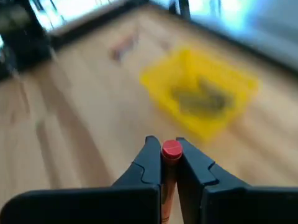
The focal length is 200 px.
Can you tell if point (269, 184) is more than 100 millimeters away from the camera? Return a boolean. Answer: true
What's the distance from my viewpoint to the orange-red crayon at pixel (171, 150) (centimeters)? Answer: 9 centimeters
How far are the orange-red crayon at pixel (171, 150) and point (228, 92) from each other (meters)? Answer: 0.27 meters
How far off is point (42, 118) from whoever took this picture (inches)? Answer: 16 inches
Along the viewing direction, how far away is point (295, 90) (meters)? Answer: 0.31 meters
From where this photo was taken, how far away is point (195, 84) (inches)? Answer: 14 inches
